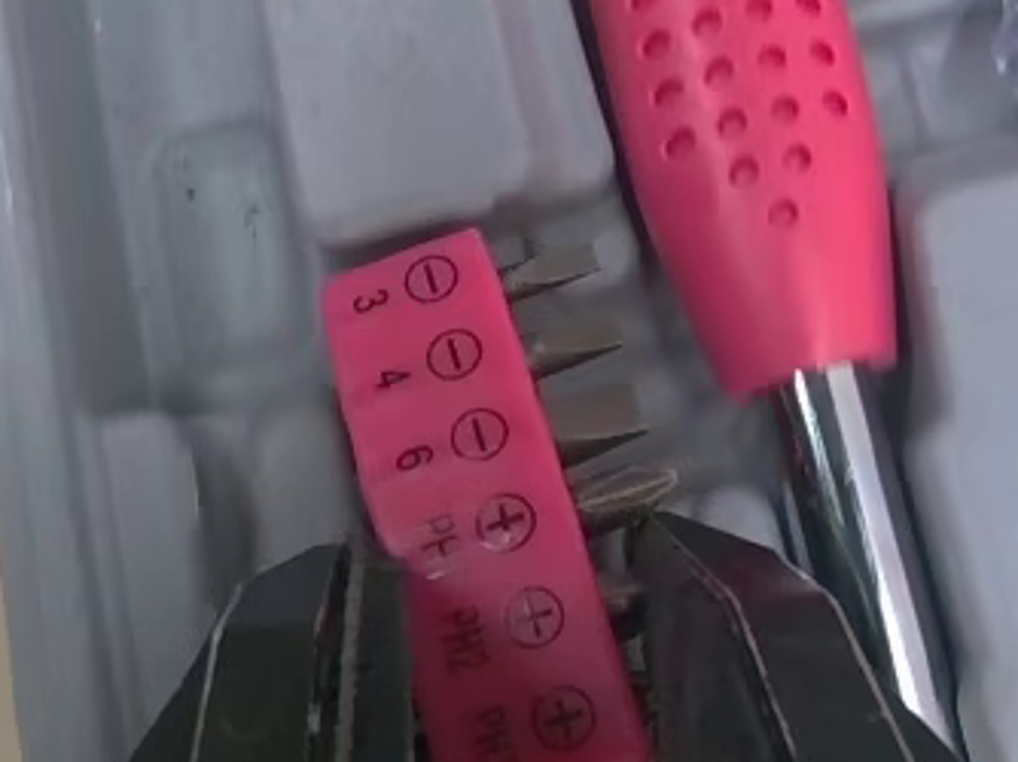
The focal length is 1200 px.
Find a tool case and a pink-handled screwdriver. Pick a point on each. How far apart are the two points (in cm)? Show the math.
Tool case: at (138, 28), depth ~ 12.7 cm
Pink-handled screwdriver: at (736, 74), depth ~ 10.1 cm
Difference in the image plane ~ 5.8 cm
Depth difference = 12.7 - 10.1 = 2.6 cm
Total distance = sqrt(difference in the image plane**2 + depth difference**2) = sqrt(5.8**2 + 2.6**2) = 6.4 cm
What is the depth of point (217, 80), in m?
0.124
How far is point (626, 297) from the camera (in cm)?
11.0
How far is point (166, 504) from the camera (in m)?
0.109
